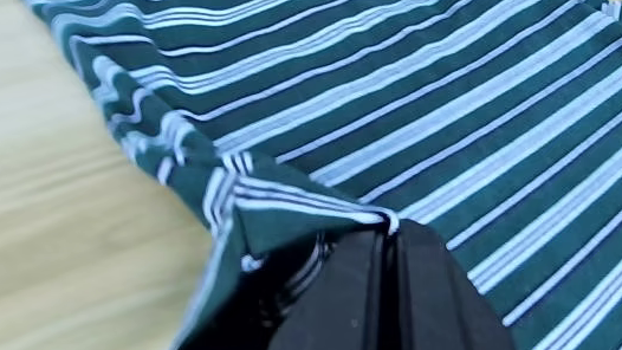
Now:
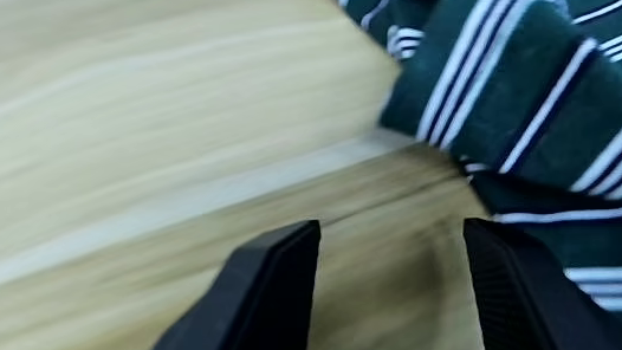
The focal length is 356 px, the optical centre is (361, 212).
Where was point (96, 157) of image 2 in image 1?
out of view
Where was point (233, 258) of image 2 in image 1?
on the gripper
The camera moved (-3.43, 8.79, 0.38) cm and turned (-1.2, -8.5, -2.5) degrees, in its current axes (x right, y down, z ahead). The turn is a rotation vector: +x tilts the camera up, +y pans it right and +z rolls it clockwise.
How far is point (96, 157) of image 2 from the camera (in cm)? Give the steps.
In image 1: out of view, so can't triangulate
Depth: about 11.9 cm
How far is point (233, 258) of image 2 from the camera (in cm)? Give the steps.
In image 1: it moves with the camera, so can't triangulate
Depth: about 7.2 cm
